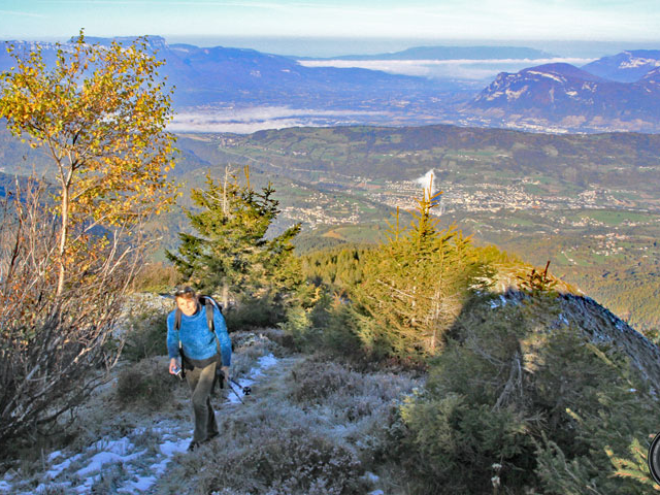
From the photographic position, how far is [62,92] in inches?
266

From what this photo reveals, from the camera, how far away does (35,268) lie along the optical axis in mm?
4800

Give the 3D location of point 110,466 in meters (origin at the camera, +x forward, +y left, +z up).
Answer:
(4.82, 2.32, -2.33)

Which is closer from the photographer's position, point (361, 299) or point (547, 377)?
point (547, 377)

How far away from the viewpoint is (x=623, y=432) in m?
3.31

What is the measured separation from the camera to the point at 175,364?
5.31 m

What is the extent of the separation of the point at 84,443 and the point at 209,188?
1388 cm

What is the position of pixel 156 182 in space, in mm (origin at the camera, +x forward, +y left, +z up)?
(8036, 3036, 1141)

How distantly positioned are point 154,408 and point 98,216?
328 cm

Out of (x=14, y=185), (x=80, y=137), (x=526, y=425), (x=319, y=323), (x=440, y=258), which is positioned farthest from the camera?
(x=319, y=323)

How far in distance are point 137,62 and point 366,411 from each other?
639 centimetres

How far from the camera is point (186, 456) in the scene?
5197 mm

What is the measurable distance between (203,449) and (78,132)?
5070 mm

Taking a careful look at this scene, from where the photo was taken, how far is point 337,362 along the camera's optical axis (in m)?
9.50

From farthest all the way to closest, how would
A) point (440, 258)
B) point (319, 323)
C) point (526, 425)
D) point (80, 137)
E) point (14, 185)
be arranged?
point (319, 323) → point (440, 258) → point (80, 137) → point (14, 185) → point (526, 425)

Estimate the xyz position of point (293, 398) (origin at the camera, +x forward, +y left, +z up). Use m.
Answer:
(7.35, 0.58, -2.34)

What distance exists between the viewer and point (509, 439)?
430cm

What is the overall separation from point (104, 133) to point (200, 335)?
13.3 feet

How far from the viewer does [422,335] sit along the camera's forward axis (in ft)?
32.5

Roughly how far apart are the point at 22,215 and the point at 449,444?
5154 mm

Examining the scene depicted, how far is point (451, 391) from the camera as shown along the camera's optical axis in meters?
4.99

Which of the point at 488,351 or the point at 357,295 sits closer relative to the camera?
the point at 488,351

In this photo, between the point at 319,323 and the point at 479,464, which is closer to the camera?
the point at 479,464
